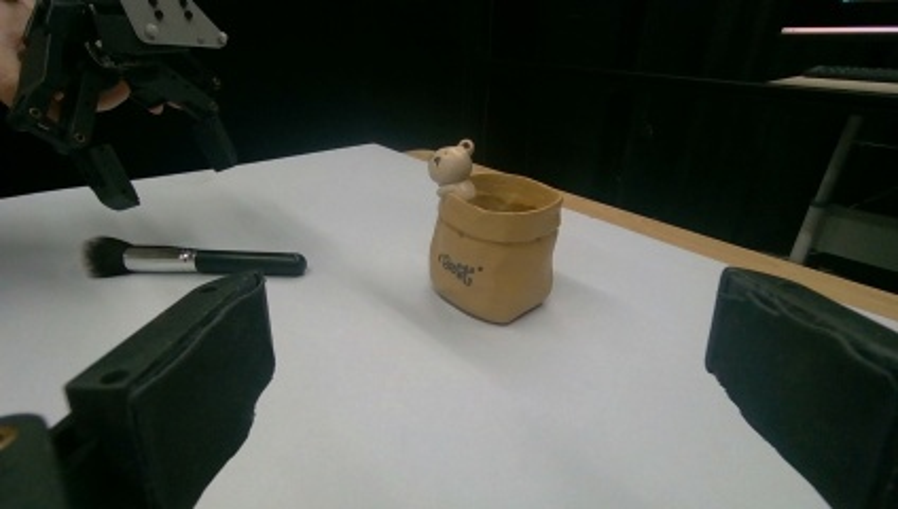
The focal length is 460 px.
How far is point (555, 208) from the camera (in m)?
0.273
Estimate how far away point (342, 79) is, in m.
1.122
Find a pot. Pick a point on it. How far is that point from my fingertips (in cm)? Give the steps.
Where the fingertips would meet: at (484, 281), depth ≈ 11.2 cm
Pot: at (494, 255), depth ≈ 27.3 cm
Forward = object depth - fingertip depth = 27.3 - 11.2 = 16.1 cm
Right of the fingertips ≈ 1.9 cm
Down from the fingertips ≈ -0.6 cm
Distance = √(forward² + right² + down²) = √(16.1² + 1.9² + (-0.6)²) = 16.2 cm
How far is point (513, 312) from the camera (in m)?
0.291
